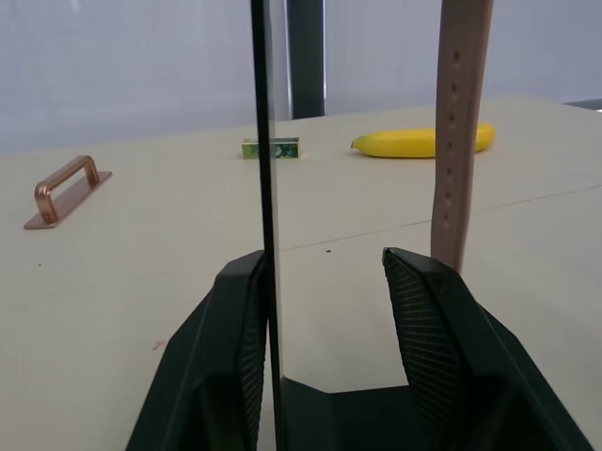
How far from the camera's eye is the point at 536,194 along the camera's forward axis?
1.133 feet

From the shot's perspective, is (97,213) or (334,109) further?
(334,109)

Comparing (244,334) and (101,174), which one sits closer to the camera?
(244,334)

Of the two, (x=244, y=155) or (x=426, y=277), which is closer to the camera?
(x=426, y=277)

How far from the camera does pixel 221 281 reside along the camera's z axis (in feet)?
0.244

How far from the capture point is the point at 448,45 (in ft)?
0.275

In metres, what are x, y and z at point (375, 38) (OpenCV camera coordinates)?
(0.156, -0.389, 0.769)

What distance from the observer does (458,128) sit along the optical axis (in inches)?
3.37

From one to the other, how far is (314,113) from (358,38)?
0.176 metres

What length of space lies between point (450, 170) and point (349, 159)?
371mm

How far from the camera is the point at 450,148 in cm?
8.8

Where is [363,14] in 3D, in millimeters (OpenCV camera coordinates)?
(126, -425, 742)

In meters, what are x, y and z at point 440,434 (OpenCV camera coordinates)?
(0.025, 0.038, 0.066)

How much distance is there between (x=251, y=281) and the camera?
7.4 cm

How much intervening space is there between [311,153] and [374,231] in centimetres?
21.1

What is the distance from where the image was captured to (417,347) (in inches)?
3.04

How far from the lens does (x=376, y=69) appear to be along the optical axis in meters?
0.797

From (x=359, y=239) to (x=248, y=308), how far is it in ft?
0.740

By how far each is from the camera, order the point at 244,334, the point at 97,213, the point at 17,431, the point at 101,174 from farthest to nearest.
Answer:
the point at 101,174 > the point at 97,213 > the point at 17,431 > the point at 244,334

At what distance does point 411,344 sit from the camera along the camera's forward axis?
3.19 inches

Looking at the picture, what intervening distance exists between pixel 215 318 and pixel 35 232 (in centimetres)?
33.7

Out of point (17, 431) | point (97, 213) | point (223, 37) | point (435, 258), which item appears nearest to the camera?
point (435, 258)

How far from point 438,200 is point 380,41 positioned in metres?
0.791
